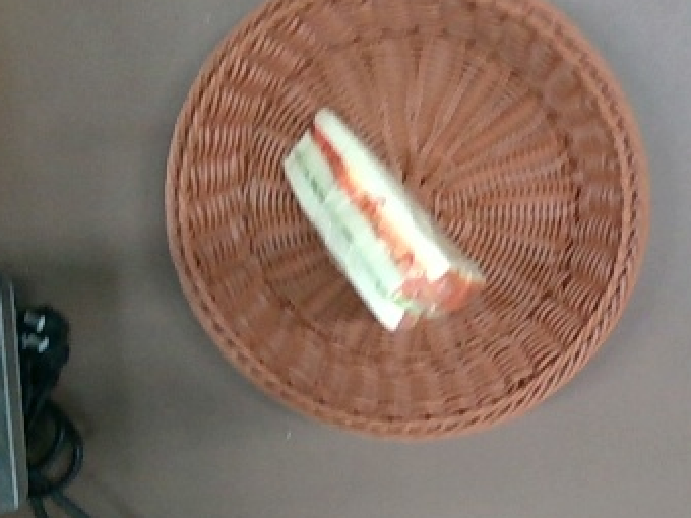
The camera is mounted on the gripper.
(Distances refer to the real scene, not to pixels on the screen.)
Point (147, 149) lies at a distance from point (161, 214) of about 4.4 cm.
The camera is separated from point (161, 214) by 55.9 cm.
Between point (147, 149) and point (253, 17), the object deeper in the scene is point (147, 149).
